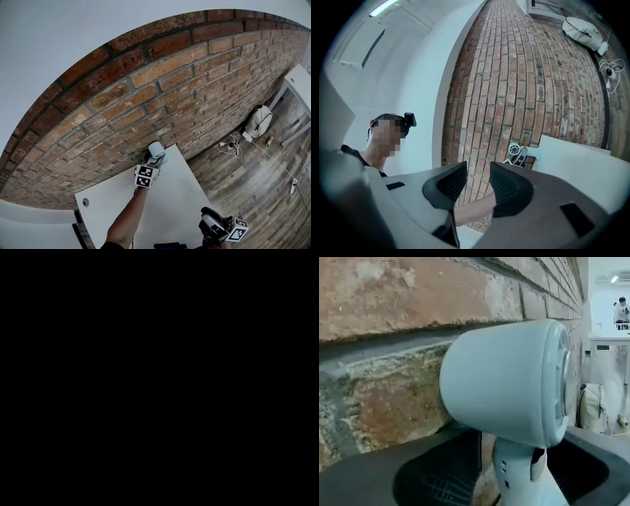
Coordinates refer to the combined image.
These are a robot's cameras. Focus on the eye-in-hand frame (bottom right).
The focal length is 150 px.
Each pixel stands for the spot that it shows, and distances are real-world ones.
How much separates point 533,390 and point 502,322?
0.098m

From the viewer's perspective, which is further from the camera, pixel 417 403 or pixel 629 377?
pixel 629 377

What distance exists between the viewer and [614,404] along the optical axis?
3.709 feet

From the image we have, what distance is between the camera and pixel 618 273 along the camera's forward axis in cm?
189.3

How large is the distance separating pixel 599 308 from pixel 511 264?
14.664 ft

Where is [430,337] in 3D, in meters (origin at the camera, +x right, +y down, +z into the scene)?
(-0.025, -0.024, 0.082)

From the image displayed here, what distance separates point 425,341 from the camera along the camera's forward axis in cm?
7.9

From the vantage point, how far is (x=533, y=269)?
0.180 metres

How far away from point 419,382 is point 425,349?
0.017 meters

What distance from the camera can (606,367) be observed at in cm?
192.4

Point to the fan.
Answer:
[511, 382]

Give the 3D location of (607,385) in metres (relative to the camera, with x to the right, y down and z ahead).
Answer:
(1.698, 0.127, 1.457)

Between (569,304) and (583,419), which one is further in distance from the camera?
(583,419)

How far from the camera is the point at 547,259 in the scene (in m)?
0.242

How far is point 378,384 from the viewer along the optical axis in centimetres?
6.5

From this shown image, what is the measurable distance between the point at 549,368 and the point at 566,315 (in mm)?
532

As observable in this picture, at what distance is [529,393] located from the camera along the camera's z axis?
0.166ft

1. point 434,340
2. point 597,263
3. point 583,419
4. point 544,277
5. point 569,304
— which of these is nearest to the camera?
point 434,340
